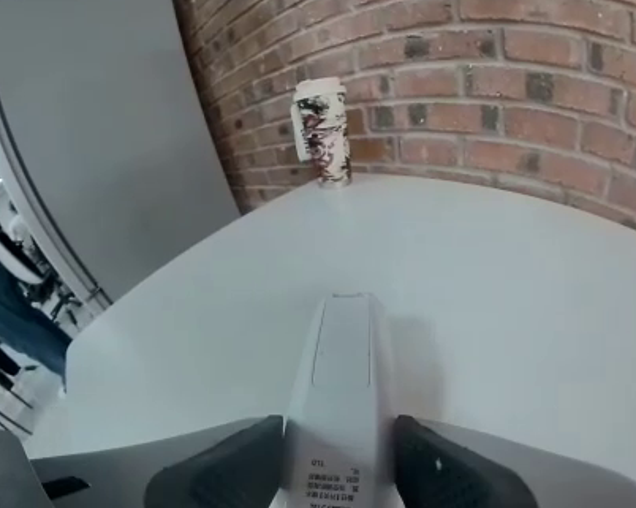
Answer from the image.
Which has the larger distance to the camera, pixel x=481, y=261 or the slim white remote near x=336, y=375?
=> That's pixel x=481, y=261.
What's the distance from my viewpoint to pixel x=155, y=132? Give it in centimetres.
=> About 56.1 centimetres from the camera.
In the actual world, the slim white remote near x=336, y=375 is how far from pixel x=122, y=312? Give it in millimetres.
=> Just about 322 millimetres.
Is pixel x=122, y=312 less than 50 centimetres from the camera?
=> yes
